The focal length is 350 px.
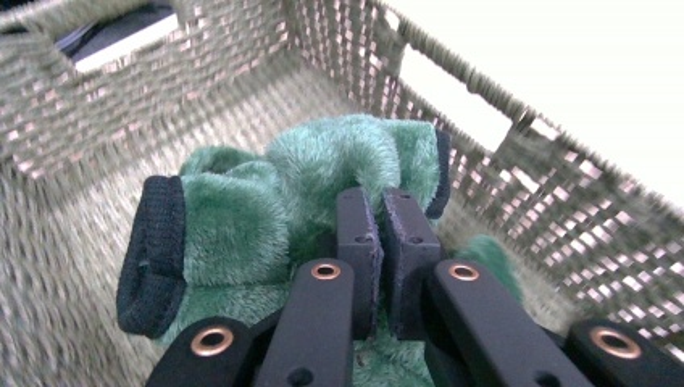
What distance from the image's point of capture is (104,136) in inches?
11.39

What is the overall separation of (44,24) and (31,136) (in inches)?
3.41

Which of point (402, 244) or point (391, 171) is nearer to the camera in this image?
point (402, 244)

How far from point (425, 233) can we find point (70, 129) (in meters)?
0.302

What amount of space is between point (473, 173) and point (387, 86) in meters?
0.086

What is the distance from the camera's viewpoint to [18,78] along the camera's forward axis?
22.6 centimetres

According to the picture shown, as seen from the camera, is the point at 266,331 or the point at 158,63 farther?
the point at 158,63

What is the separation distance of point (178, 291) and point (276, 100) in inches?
9.33

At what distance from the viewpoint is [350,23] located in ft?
0.795

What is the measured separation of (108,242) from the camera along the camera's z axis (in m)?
0.260

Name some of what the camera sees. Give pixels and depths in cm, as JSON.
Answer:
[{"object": "green fleece garment", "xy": [323, 186], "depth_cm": 12.6}]

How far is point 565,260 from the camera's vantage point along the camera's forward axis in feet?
0.694

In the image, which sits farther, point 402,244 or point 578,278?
point 578,278

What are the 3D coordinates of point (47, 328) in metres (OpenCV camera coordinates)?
(-0.174, 0.079, 0.206)

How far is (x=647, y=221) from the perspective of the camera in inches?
5.95

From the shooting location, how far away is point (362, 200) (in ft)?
0.341

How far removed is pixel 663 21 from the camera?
0.355 m

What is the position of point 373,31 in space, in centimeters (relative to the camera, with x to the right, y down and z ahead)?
(2.0, -10.6, 22.8)
